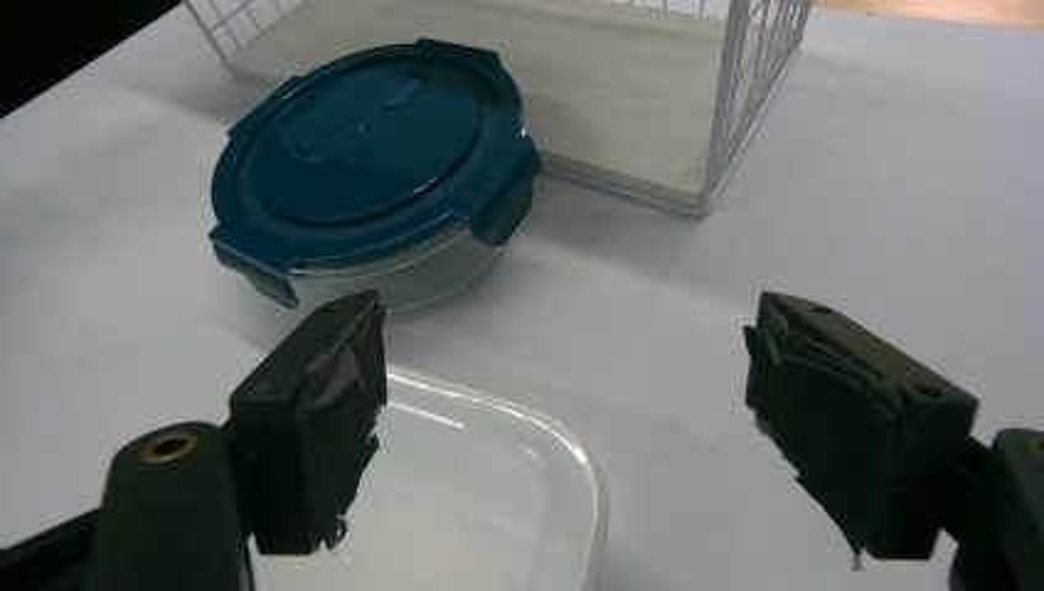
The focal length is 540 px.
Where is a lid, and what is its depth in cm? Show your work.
Position in the image: (382, 153)
Opposite edges: (215, 210), (520, 122)
Size in pixels = sqrt((520 - 215)^2 + (210 - 122)^2) = 317 px
Actual size ≈ 14.2 cm
Depth = focal length * actual size / size in pixels = 540 * 14.2 / 317 = 24.2 cm
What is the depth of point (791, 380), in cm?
8.4
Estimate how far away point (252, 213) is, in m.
0.23
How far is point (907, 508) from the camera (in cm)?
6.7
